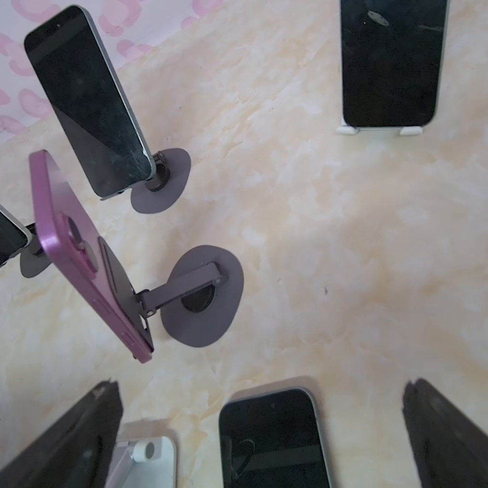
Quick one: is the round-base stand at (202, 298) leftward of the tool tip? yes
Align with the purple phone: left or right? left
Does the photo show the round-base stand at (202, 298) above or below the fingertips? above
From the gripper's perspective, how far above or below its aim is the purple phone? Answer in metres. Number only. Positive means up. 0.007
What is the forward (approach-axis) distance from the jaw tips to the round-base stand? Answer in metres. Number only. 0.150
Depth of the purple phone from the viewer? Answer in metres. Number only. 0.152
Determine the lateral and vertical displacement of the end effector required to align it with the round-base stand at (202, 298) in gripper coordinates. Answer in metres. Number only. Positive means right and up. -0.046, -0.088
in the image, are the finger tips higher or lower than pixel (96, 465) higher
